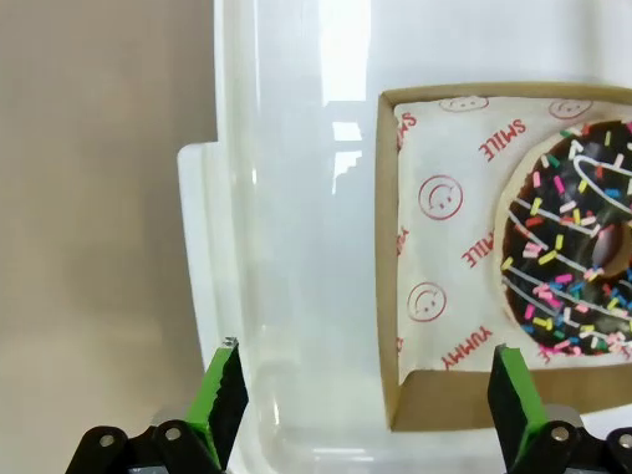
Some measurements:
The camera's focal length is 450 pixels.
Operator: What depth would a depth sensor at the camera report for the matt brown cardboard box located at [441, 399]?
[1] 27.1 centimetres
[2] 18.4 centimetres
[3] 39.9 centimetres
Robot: 2
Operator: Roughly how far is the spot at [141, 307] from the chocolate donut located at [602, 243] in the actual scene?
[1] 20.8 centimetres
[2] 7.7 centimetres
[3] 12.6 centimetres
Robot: 1
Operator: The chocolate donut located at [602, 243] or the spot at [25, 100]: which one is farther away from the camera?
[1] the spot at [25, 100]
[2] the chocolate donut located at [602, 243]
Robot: 1
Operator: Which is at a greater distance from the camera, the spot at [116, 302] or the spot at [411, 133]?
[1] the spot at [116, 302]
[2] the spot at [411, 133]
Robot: 1
